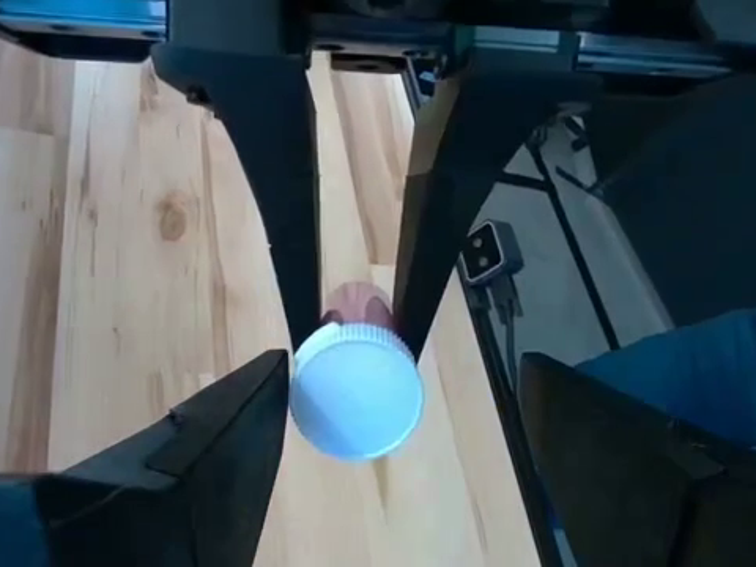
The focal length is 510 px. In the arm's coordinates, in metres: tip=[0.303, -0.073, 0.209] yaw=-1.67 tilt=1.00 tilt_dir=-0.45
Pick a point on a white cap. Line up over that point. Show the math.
White cap: pixel (356, 391)
Where the gripper would land: (193, 515)
Error right in the picture ≈ -0.014 m, ignoring height (the point only appears right of the landing spot because of the viewpoint)
Error up in the picture ≈ -0.006 m, ignoring height (the point only appears above the landing spot because of the viewpoint)
Picture right, in the arm's axes = (cos(yaw), sin(yaw)) = (cos(-1.67), sin(-1.67)) = (-0.099, -0.995)
Picture up, in the arm's axes = (-sin(yaw), cos(yaw)) = (0.995, -0.099)
Move = error right * picture right + error up * picture up = -0.014 * (-0.099, -0.995) + (-0.006) * (0.995, -0.099) = (-0.005, 0.015) m
New position = tip + move = (0.303, -0.073) + (-0.005, 0.015) = (0.298, -0.058) m
Distance to move = sqrt((-0.005)^2 + 0.015^2) = 0.016 m
Lined up to begin with (within 0.02 m)? 0.016 < 0.02, so yes
